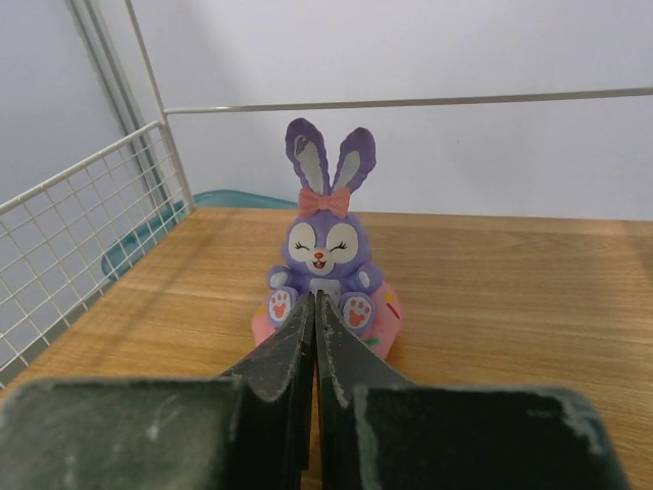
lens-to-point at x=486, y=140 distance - 0.495 m
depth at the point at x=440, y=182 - 0.551 m
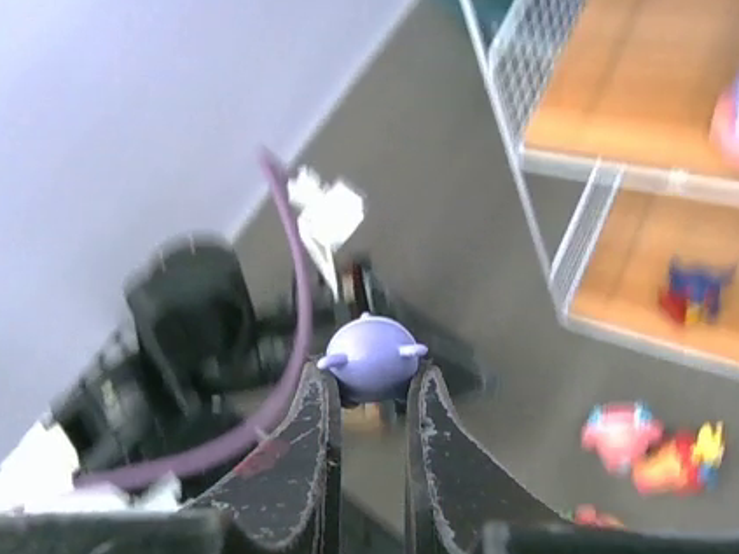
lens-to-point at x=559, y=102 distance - 0.421 m
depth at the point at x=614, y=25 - 0.434 m
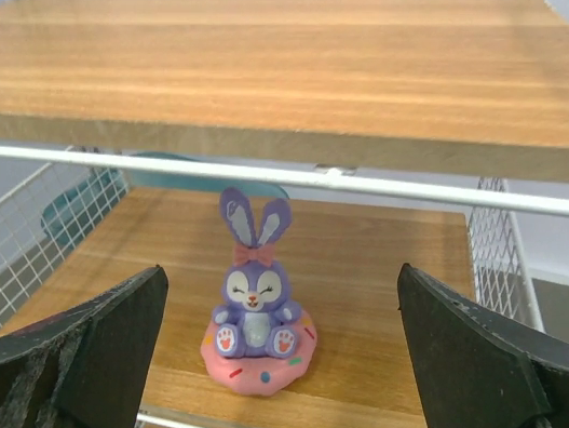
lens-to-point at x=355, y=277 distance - 0.282 m
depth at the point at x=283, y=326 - 0.215 m
